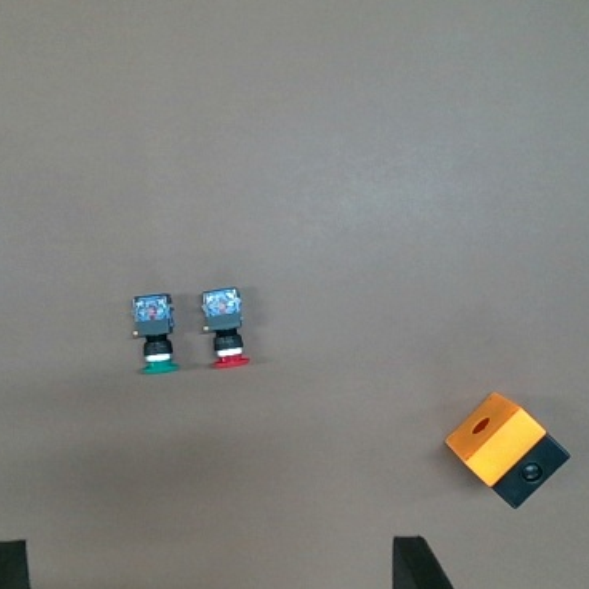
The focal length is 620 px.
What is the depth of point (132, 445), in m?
0.655
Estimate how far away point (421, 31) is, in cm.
59.8
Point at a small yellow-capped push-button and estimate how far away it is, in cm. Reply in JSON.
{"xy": [509, 450], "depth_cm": 55.7}
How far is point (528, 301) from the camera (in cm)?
62.0
